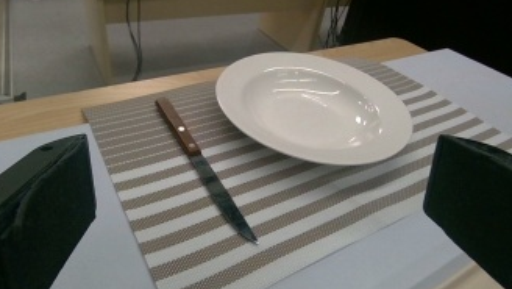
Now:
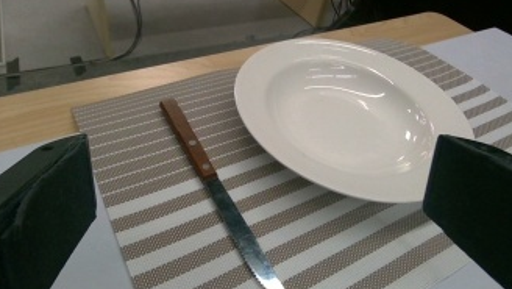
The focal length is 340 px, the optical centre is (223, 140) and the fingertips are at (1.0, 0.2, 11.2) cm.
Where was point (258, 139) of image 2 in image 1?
[236, 124]
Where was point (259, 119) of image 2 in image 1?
[237, 111]
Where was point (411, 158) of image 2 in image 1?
[361, 137]
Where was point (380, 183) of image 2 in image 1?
[335, 154]
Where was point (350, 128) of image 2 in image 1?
[311, 118]
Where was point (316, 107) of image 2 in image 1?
[284, 104]
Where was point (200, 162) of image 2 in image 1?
[187, 142]
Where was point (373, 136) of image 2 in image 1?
[331, 123]
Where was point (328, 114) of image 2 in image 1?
[294, 109]
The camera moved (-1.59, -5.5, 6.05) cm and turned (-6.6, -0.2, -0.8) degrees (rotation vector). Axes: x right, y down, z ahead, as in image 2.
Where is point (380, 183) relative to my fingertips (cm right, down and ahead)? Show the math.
Match in image 1: (335, 154)
Lens distortion: small
Without the rotation = (335, 154) rotated by (6.6, 0.2, 0.8) degrees = (337, 116)
Disparity in y = 116 - 183 = -67 px
Pixels from centre = 116 - 140 = -24 px
Depth = (focal length * move down - pixels from centre * move ahead) / disparity = (340 * (-5.5) - (-24) * 6.05) / (-67) = (-1870 - (-145.2)) / (-67) = -1724.8 / (-67) = 25.7 cm
Right of the camera = (x - centre x) * depth / focal length = (380 - 223) * 25.7 / 340 = 11.9 cm
Down from the camera = (y - centre y) * depth / focal length = (183 - 140) * 25.7 / 340 = 3.3 cm
Offset = (right, down, depth) - fingertips = (11.9, 3.3, 25.7) - (1.0, 0.2, 11.2) = (10.9, 3.1, 14.5) cm
Between the fingers? no
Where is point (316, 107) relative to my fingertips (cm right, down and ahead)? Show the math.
Match in image 1: (284, 104)
Lens distortion: small
Without the rotation = (284, 104) rotated by (6.6, 0.2, 0.8) degrees = (287, 65)
Disparity in y = 65 - 107 = -42 px
Pixels from centre = 65 - 140 = -75 px
Depth = (focal length * move down - pixels from centre * move ahead) / disparity = (340 * (-5.5) - (-75) * 6.05) / (-42) = (-1870 - (-453.75)) / (-42) = -1416.25 / (-42) = 33.7 cm
Right of the camera = (x - centre x) * depth / focal length = (316 - 223) * 33.7 / 340 = 9.2 cm
Down from the camera = (y - centre y) * depth / focal length = (107 - 140) * 33.7 / 340 = -3.3 cm
Offset = (right, down, depth) - fingertips = (9.2, -3.3, 33.7) - (1.0, 0.2, 11.2) = (8.2, -3.5, 22.5) cm
Between the fingers? no
